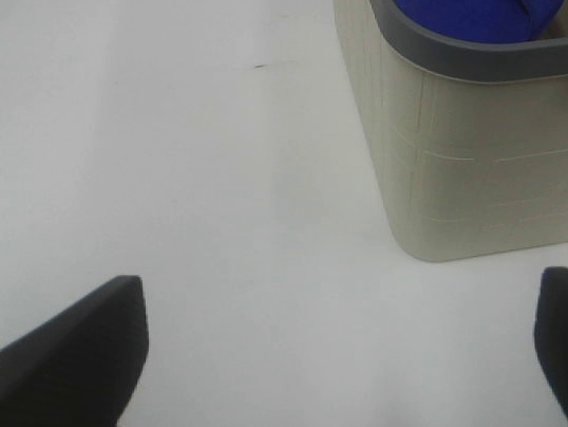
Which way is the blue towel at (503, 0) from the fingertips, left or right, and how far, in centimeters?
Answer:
Something like 14.4 cm to the right.
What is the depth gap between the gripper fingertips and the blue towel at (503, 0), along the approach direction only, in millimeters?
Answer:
Estimated 356 mm.
